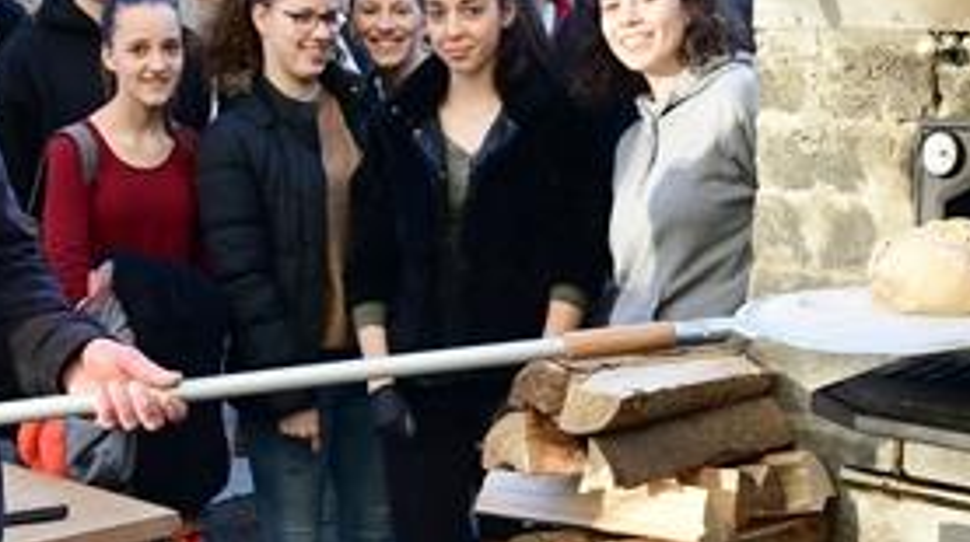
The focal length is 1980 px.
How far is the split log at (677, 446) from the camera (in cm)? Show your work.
Edge pixels: (583, 470), (794, 419)
Physical size ≈ 38.1 cm
Size in pixels = √((794 − 583)² + (470 − 419)²) = 217 px
Depth = focal length × physical size / size in pixels = 1980 × 38.1 / 217 = 347.6 cm
